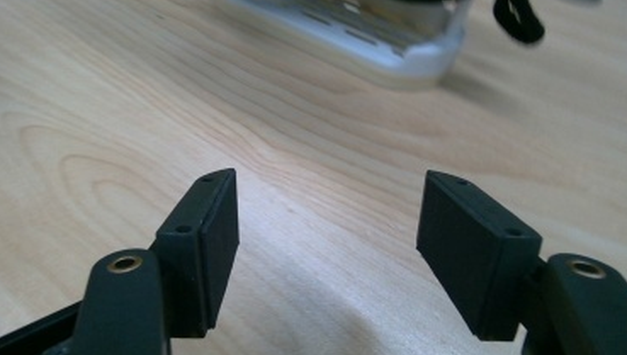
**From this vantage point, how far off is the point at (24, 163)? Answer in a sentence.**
The z-distance from the camera to the point at (24, 163) is 15.1 centimeters.

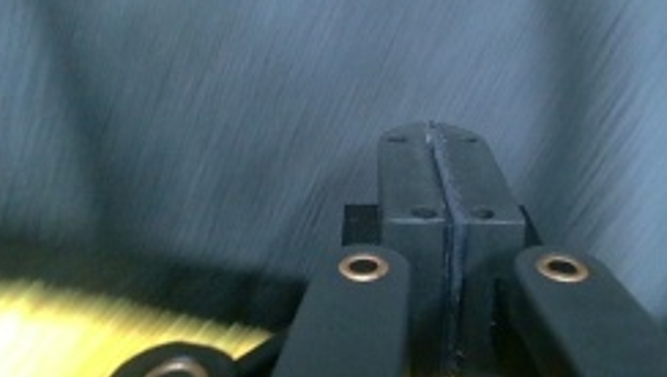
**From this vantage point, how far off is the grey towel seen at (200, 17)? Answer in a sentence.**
The z-distance from the camera to the grey towel seen at (200, 17) is 13.7 centimeters.

